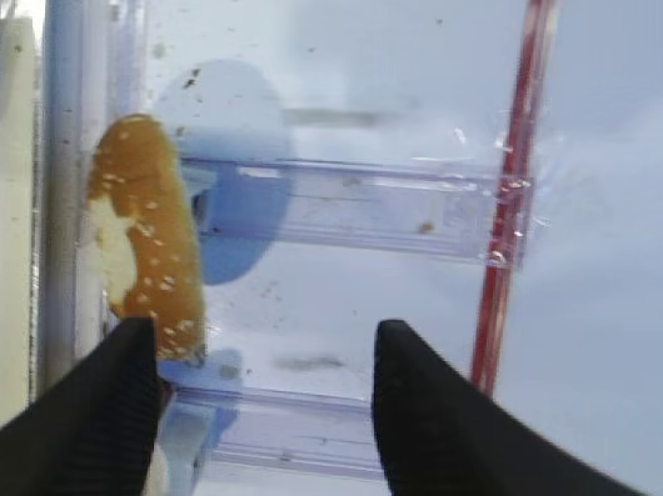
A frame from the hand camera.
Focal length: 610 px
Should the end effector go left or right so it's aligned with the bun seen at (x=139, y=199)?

left

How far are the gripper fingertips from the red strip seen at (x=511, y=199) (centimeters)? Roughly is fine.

17 cm

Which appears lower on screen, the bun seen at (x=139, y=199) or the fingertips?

the fingertips

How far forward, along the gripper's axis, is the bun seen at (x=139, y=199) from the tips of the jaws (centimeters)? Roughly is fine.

8 cm

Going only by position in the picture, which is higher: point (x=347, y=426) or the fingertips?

the fingertips

